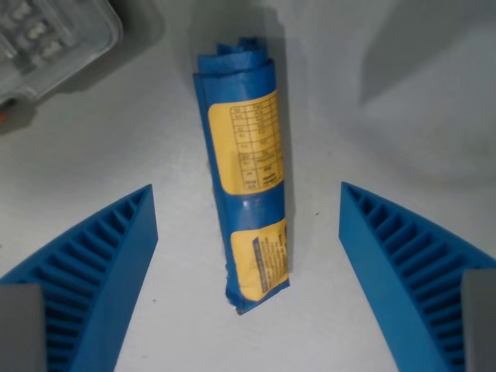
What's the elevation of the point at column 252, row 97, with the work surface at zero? 1.1in
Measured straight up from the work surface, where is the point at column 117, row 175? 0.0in
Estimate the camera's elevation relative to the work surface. 9.6in
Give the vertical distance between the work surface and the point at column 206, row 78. 0.8in
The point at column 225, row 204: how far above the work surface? 0.9in
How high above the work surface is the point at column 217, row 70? 0.9in
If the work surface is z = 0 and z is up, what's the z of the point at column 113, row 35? 0.6in
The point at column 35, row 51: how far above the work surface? 0.7in
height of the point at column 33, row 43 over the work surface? 0.7in
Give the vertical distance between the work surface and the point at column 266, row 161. 1.1in
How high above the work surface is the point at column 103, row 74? 0.0in
